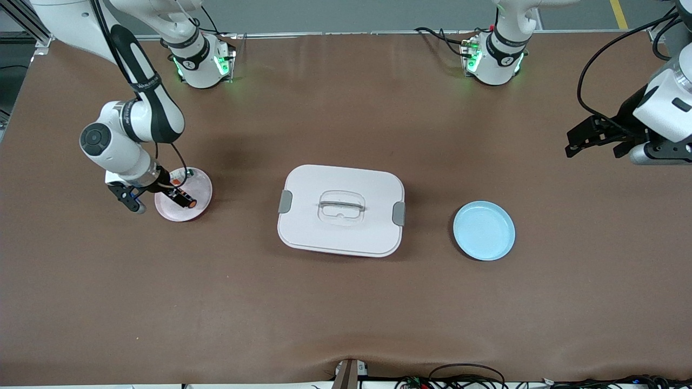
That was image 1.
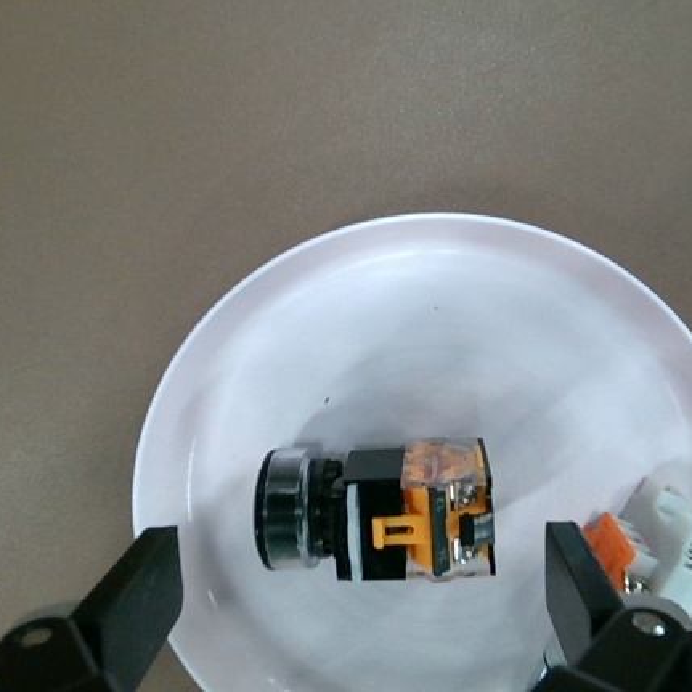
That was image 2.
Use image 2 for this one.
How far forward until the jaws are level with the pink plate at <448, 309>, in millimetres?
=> 36
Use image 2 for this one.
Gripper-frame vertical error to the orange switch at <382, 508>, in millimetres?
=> up 5
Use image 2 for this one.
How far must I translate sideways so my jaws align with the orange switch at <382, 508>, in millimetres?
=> right 5
